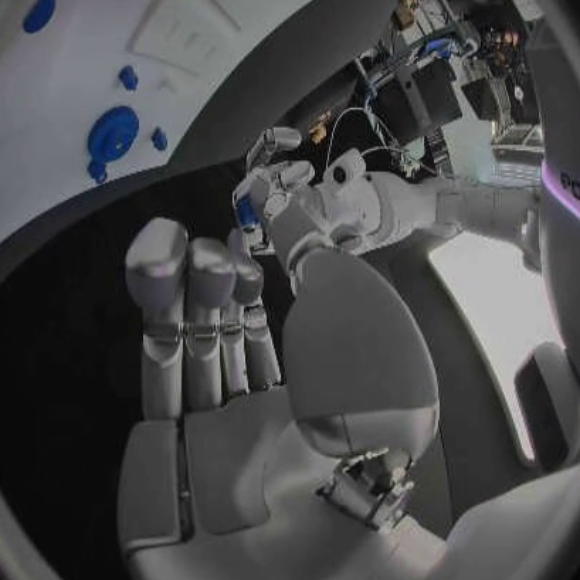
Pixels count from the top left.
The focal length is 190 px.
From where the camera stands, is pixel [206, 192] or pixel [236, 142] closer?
pixel [236, 142]
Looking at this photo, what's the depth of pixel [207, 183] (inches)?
38.9 inches
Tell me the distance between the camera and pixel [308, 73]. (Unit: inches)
13.9 inches
